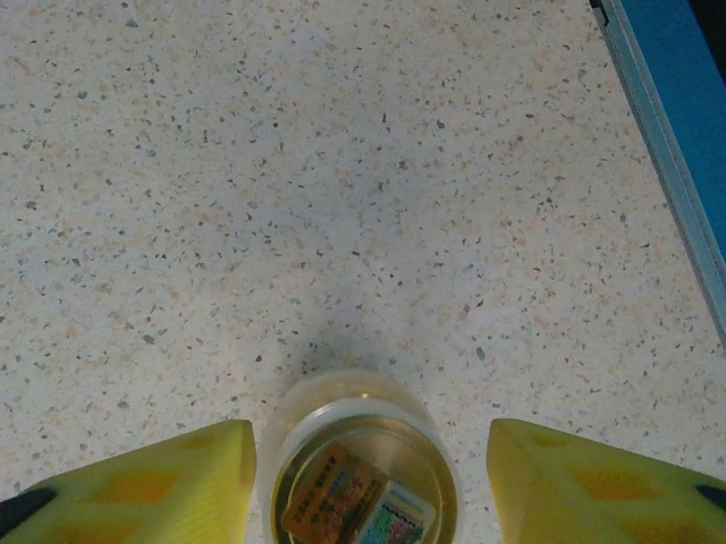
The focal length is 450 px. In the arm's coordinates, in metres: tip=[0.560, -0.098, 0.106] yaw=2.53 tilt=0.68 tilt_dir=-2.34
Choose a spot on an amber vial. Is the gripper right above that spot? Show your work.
Amber vial: pixel (353, 493)
Where the gripper would land: (371, 441)
Gap right in the picture ≈ -0.005 m
Gap up in the picture ≈ -0.008 m
Picture right, in the arm's axes = (cos(yaw), sin(yaw)) = (cos(2.53), sin(2.53)) = (-0.819, 0.574)
Picture up, in the arm's axes = (-sin(yaw), cos(yaw)) = (-0.574, -0.819)
Move = gap right * picture right + gap up * picture up = -0.005 * (-0.819, 0.574) + (-0.008) * (-0.574, -0.819) = (0.009, 0.004) m
Goal = tip + move = (0.560, -0.098) + (0.009, 0.004) = (0.569, -0.094) m
Length of the move = sqrt(0.009^2 + 0.004^2) = 0.010 m
Lined up (within 0.02 m)? 0.010 < 0.02, so yes
